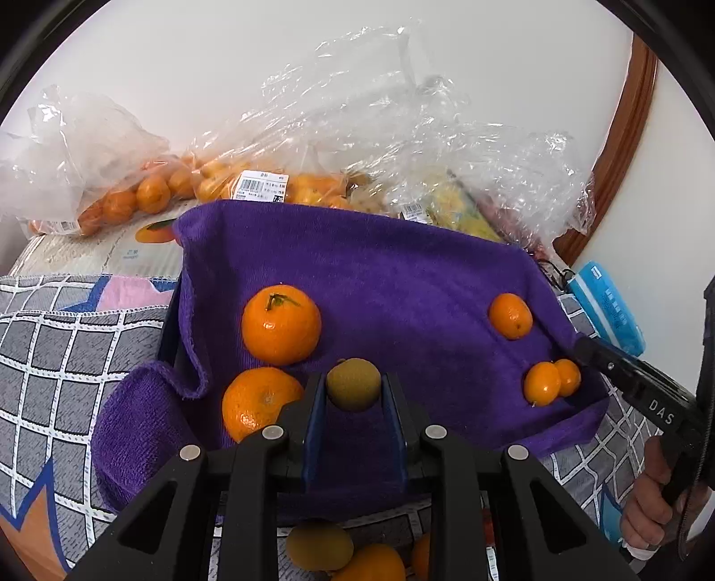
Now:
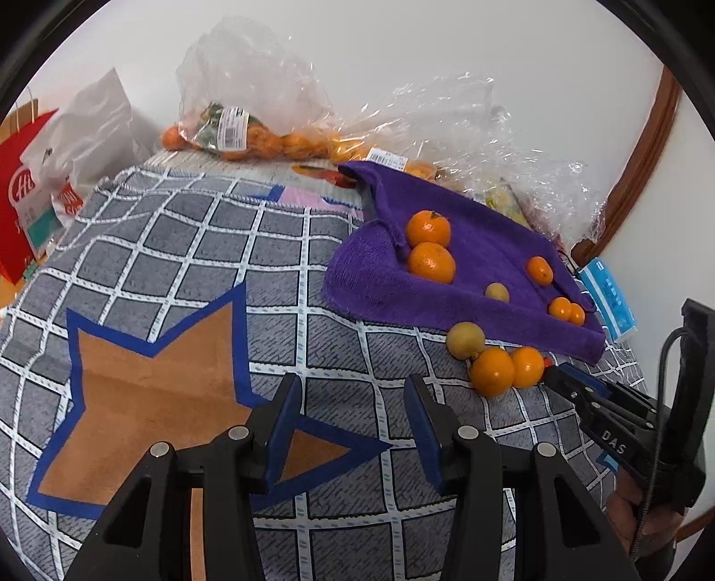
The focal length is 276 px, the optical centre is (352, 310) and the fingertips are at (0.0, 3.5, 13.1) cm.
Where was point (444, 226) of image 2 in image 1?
[300, 318]
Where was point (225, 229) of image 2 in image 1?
[43, 371]
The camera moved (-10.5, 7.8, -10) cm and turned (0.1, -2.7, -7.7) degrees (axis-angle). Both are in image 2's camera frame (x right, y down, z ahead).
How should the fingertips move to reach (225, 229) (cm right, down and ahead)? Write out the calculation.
Same point in image 1: (43, 371)
Lens distortion: too large to triangulate
Depth by eye ≈ 19.6 cm
Right of the camera ≈ -10.1 cm
Down from the camera ≈ -6.5 cm
From the fingertips = (right, down, depth) - fingertips = (-10.1, -6.5, 19.6) - (0.0, 3.5, 13.1) = (-10.1, -10.0, 6.5) cm
Between the fingers? no
